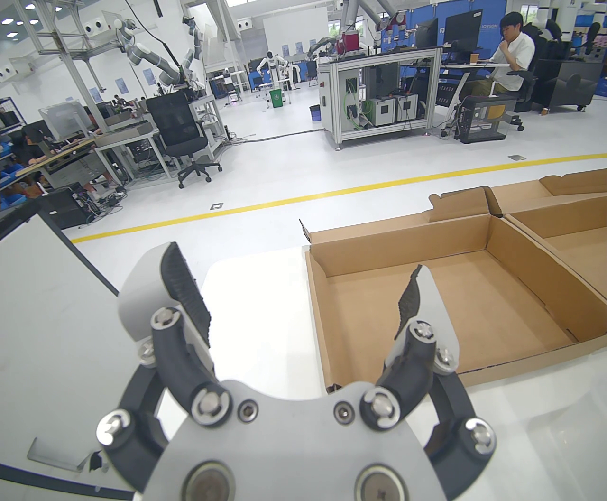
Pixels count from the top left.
direct distance the spot at pixel (295,313)–the spot at pixel (103,104) (metres):
5.1
the spot at pixel (295,313) depth value (metres):
0.4
depth to the spot at pixel (261,145) (metres):
3.6
farther from lens, the spot at pixel (103,104) or the spot at pixel (336,181):
spot at pixel (103,104)
